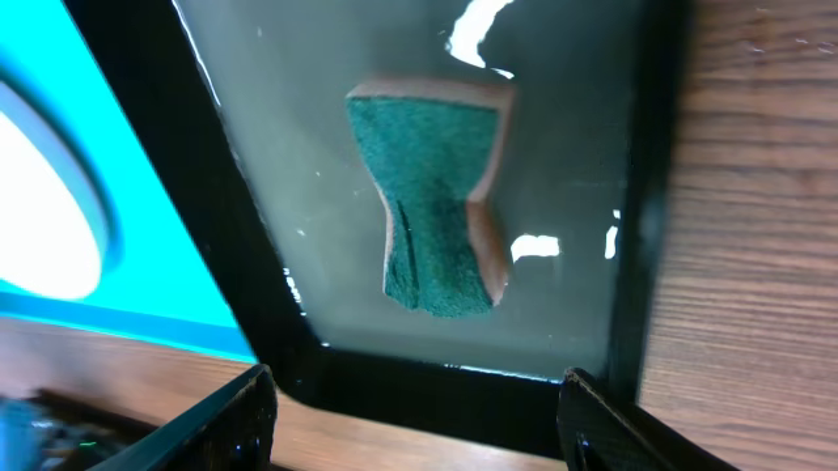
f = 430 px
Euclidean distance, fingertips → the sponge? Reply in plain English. It's 3.0 inches.
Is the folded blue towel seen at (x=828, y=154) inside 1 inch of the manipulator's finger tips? I don't see any folded blue towel in this image.
